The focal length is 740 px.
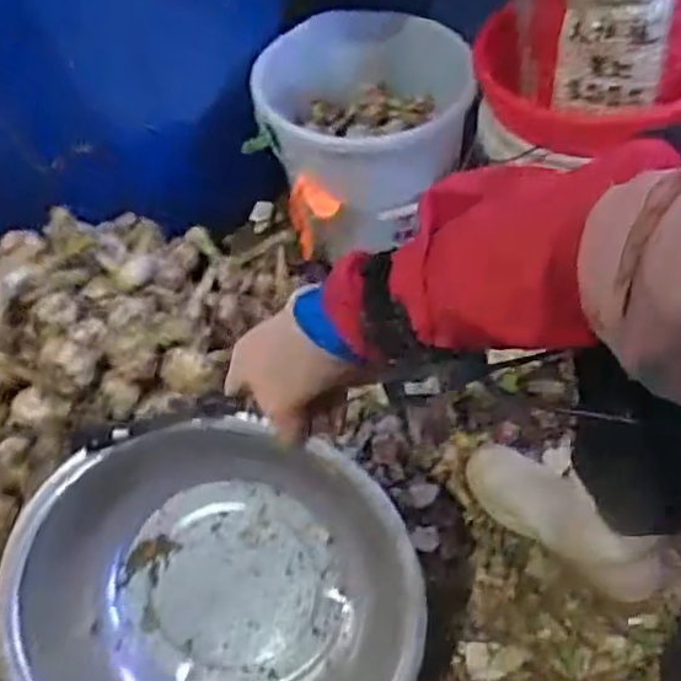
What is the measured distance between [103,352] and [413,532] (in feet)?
1.140

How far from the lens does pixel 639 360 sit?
350mm

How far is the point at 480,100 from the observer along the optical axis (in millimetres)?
830

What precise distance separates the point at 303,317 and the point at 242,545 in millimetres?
254

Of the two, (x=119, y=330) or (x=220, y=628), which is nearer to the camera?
(x=220, y=628)

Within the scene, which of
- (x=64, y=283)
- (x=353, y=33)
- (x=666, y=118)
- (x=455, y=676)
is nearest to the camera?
(x=455, y=676)

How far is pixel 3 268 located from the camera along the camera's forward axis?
33.83 inches

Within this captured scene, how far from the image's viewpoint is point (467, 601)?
68.6 centimetres

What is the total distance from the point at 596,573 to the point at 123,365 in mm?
501

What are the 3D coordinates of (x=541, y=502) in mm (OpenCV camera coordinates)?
(209, 169, 747)

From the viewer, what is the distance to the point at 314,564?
651 millimetres

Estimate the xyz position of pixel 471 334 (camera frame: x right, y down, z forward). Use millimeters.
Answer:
(78, -3, 440)

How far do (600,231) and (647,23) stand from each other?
49.9 centimetres

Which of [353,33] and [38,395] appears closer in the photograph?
[38,395]

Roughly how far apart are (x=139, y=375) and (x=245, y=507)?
0.187 metres

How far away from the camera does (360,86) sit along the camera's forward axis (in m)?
1.015

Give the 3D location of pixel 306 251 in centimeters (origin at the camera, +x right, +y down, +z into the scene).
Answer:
(-4.3, -11.8, 103.1)

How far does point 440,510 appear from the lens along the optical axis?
777 millimetres

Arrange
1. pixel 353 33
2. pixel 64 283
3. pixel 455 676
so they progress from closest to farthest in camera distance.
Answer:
1. pixel 455 676
2. pixel 64 283
3. pixel 353 33

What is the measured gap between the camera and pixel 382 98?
101.3cm

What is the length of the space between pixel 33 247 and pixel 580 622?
2.383 ft

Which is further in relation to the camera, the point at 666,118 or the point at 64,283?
the point at 64,283

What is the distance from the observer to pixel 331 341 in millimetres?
496
